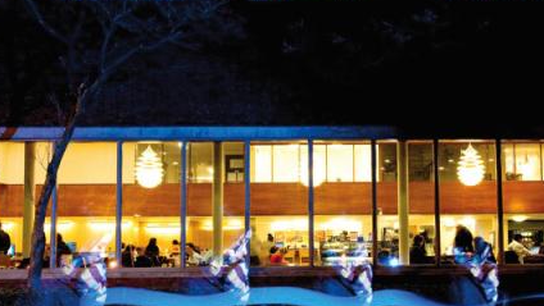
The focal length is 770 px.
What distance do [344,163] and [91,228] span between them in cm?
572

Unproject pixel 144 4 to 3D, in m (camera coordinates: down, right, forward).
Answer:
(-3.01, -2.57, 15.96)

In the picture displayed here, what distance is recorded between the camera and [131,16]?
15133 millimetres

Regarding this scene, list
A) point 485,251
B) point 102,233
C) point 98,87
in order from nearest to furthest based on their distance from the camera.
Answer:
1. point 485,251
2. point 98,87
3. point 102,233

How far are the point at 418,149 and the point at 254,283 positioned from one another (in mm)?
4452

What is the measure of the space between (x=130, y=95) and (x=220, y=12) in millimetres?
2521

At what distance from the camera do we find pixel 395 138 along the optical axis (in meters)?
15.9

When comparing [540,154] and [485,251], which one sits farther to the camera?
[540,154]

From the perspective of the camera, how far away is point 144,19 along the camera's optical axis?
1606 centimetres

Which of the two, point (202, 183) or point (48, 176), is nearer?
point (48, 176)

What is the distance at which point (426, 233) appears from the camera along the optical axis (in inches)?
637

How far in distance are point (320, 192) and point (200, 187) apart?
2.54 metres

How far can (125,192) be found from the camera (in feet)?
53.8

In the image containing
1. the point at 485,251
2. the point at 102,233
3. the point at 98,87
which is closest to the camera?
the point at 485,251

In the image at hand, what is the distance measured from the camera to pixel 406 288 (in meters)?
10.7

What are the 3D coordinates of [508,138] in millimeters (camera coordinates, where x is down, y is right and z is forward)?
(-305, 5007, 15892)

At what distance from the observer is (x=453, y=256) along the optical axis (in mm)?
15961

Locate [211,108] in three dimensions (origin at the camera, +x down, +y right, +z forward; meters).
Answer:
(-0.93, -1.25, 16.10)

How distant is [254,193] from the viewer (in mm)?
16191

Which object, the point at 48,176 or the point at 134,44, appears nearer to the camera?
the point at 48,176

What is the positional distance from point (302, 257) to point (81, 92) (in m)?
5.73

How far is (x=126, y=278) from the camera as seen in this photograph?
15.6 metres

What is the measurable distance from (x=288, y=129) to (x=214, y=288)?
250 inches
